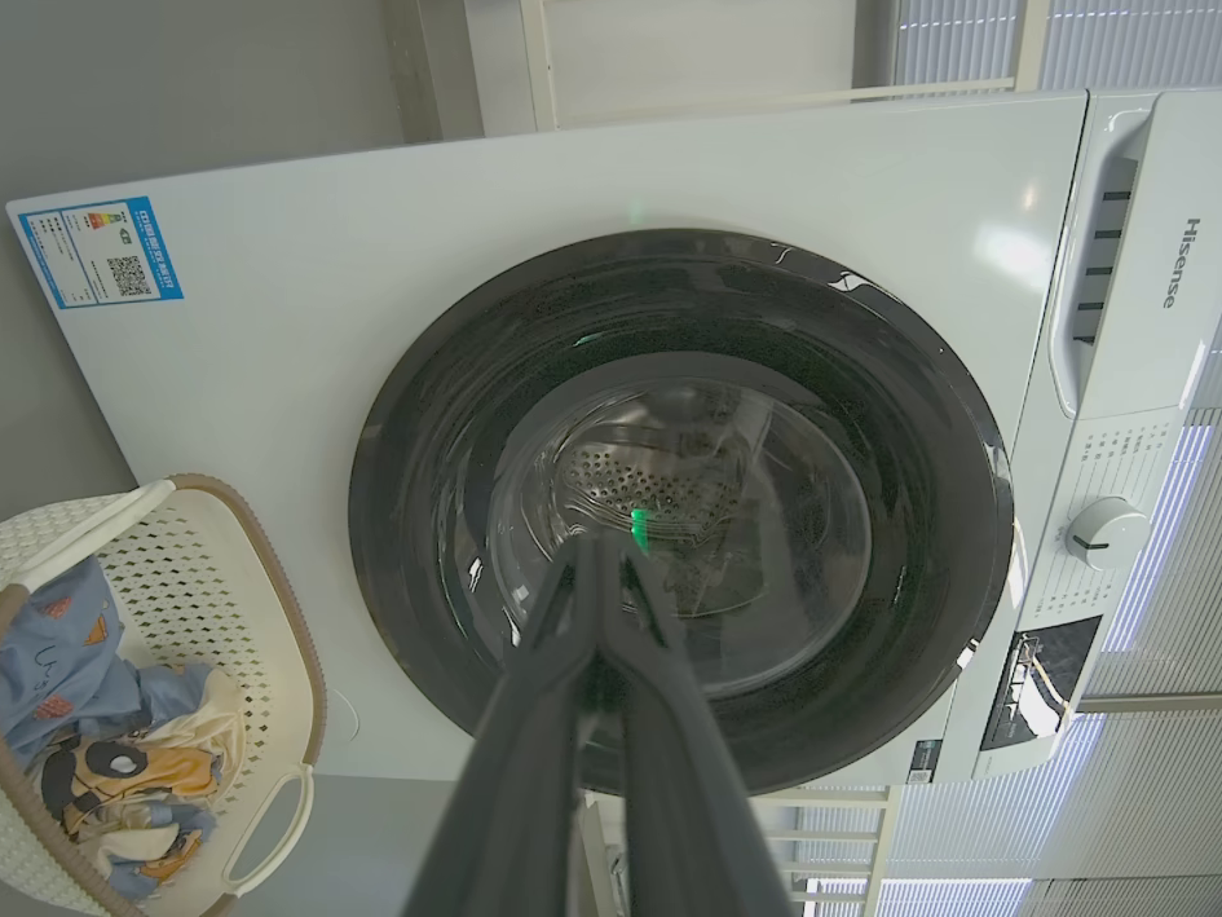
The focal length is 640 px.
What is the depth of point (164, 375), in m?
0.438
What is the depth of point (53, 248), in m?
0.401
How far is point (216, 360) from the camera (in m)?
0.428
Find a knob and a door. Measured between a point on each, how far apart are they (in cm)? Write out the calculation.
Knob: at (1106, 534), depth ≈ 43.2 cm
Door: at (436, 505), depth ≈ 43.6 cm
Offset in the image plane ≈ 46.0 cm
Depth offset = 43.6 - 43.2 = 0.4 cm
Straight-line distance = sqrt(offset in the image plane^2 + depth offset^2) = sqrt(46.0^2 + 0.4^2) = 46.0 cm
